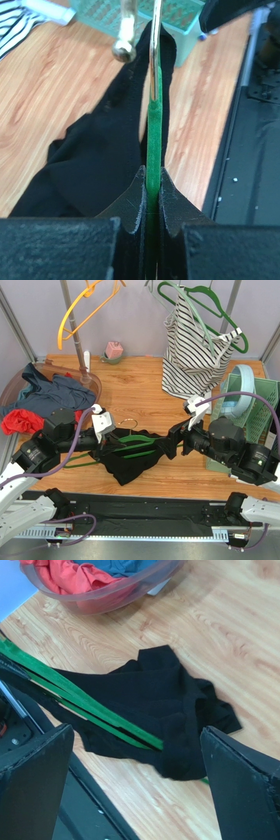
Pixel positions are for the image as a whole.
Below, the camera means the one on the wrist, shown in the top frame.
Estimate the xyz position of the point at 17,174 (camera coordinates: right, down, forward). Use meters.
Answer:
(-0.202, 0.057, 0.427)

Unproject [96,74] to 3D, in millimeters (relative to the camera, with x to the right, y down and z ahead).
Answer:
(-84, -128, 502)

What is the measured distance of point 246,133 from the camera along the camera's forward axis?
0.45m

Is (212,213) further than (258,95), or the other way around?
(258,95)

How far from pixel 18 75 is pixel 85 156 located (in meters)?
0.26

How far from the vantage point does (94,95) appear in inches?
19.05

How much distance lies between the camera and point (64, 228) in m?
0.03

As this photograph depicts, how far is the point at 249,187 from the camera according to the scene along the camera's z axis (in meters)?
0.41

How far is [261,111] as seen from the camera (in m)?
0.47

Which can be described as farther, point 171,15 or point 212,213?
point 171,15

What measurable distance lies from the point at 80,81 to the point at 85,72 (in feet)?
0.08

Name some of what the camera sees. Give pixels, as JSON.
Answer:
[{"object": "hanger", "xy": [155, 131]}]

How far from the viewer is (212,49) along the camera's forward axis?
1.726 ft

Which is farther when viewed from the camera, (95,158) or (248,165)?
(248,165)

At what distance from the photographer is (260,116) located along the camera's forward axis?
462 mm

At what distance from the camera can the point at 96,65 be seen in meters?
0.51

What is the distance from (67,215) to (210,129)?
279 mm

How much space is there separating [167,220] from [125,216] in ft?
0.04
